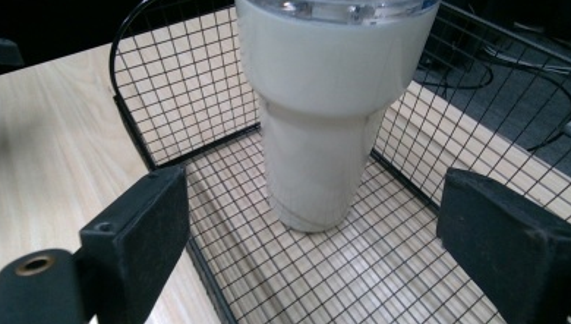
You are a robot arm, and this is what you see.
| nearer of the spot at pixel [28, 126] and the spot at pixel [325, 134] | The spot at pixel [325, 134] |
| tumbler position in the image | [316, 115] |
